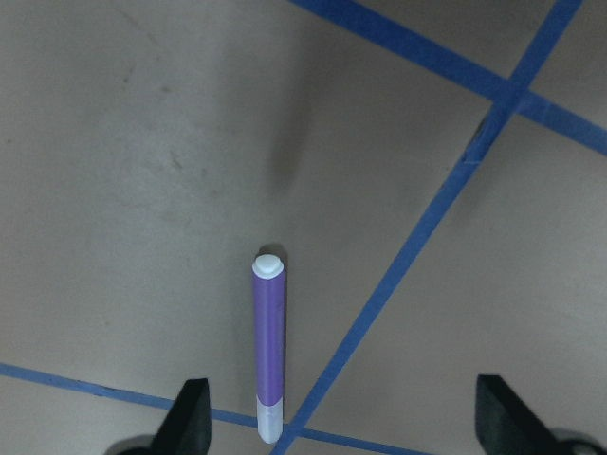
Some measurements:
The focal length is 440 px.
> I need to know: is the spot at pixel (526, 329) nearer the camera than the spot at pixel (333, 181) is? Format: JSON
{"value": false}
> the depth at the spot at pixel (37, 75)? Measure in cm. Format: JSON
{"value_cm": 16.9}
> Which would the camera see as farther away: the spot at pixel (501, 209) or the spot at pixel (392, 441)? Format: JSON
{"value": "spot at pixel (392, 441)"}
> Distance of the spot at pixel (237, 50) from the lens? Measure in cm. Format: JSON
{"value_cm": 17.0}
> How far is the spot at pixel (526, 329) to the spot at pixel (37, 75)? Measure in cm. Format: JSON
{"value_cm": 27.7}
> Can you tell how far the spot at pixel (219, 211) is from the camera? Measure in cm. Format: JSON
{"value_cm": 20.5}
